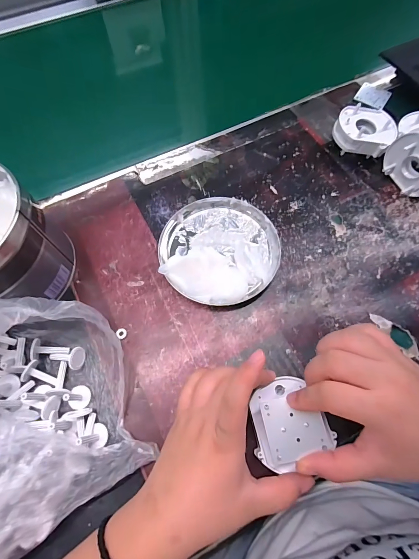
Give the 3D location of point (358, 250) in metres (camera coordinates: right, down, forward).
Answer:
(0.164, -0.032, 0.323)

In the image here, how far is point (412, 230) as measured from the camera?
0.333m

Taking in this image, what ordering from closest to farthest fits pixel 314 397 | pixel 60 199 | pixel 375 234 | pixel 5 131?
pixel 314 397 < pixel 375 234 < pixel 60 199 < pixel 5 131

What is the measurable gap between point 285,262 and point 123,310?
181mm

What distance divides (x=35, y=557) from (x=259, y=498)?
18.7 cm

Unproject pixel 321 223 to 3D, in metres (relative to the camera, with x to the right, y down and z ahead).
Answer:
(0.131, -0.065, 0.341)

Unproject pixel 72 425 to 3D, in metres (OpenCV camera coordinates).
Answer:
(-0.121, 0.128, 0.258)

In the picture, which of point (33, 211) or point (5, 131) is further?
point (5, 131)

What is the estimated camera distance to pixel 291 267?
1.048 ft

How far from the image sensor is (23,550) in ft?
0.711

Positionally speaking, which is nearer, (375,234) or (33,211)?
(33,211)

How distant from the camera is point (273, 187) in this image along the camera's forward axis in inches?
14.25

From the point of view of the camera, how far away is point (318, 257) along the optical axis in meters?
0.322

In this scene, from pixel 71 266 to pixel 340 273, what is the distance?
28.9cm

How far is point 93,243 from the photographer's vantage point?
13.20 inches

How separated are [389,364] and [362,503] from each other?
0.763 feet

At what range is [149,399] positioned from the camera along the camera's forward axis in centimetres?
27.0

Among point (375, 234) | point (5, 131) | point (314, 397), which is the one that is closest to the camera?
point (314, 397)

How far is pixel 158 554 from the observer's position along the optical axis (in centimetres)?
18.2

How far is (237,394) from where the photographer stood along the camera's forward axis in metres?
0.195

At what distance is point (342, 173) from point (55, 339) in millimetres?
382

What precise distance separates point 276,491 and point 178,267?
0.652ft

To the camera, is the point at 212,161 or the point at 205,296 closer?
the point at 205,296
